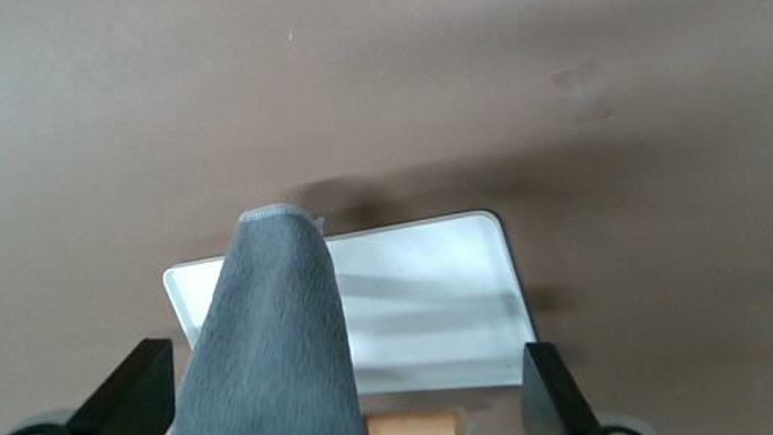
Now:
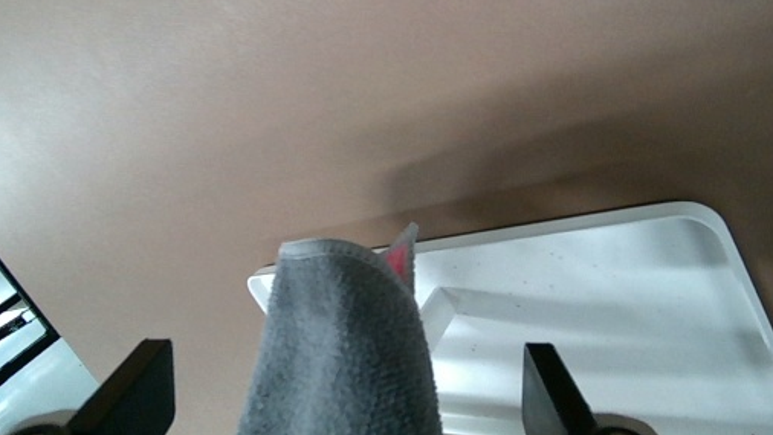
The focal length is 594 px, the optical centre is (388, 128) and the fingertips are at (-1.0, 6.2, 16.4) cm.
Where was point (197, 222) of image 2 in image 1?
[125, 224]
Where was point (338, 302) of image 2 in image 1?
[290, 237]
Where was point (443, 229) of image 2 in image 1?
[335, 229]
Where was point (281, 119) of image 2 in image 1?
[230, 145]
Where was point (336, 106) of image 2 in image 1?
[276, 139]
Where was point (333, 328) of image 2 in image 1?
[286, 252]
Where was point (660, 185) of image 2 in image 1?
[469, 201]
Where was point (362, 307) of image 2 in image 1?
[305, 239]
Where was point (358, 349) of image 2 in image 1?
[303, 259]
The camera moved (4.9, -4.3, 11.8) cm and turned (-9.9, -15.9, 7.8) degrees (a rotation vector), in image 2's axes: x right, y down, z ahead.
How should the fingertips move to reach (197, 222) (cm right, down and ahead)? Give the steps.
Same point in image 1: (125, 224)
Lens distortion: small
Corrected for the turn = (125, 224) rotated by (9.9, 15.9, -7.8) degrees = (314, 138)
Parallax in x = 314 − 197 = 117 px
Pixels from centre = 314 − 388 = -74 px
Depth = (focal length × move right − pixels from centre × move ahead) / parallax = (594 × 4.9 − (-74) × 11.8) / 117 = (2910.6 − (-873.2)) / 117 = 3783.8 / 117 = 32.3 cm
Right of the camera = (x − centre x) × depth / focal length = (197 − 388) × 32.3 / 594 = -10.4 cm
Down from the camera = (y − centre y) × depth / focal length = (222 − 128) × 32.3 / 594 = 5.1 cm
From the fingertips = (right, down, depth) − fingertips = (-10.4, 5.1, 32.3) − (-1.0, 6.2, 16.4) = (-9.4, -1.1, 15.9) cm
Would the fingertips close on that exact spot? no
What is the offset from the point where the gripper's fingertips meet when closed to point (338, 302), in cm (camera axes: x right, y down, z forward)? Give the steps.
Same point in image 1: (290, 237)
Lens distortion: small
Corrected for the turn = (290, 237) rotated by (9.9, 15.9, -7.8) degrees = (465, 133)
Parallax in y = 133 − 302 = -169 px
Pixels from centre = 133 − 128 = 5 px
Depth = (focal length × move down − pixels from centre × move ahead) / parallax = (594 × (-4.3) − 5 × 11.8) / (-169) = (-2554.2 − 59) / (-169) = -2613.2 / (-169) = 15.5 cm
Right of the camera = (x − centre x) × depth / focal length = (338 − 388) × 15.5 / 594 = -1.3 cm
Down from the camera = (y − centre y) × depth / focal length = (302 − 128) × 15.5 / 594 = 4.5 cm
From the fingertips = (right, down, depth) − fingertips = (-1.3, 4.5, 15.5) − (-1.0, 6.2, 16.4) = (-0.3, -1.7, -0.9) cm
Would the fingertips close on that exact spot? maybe
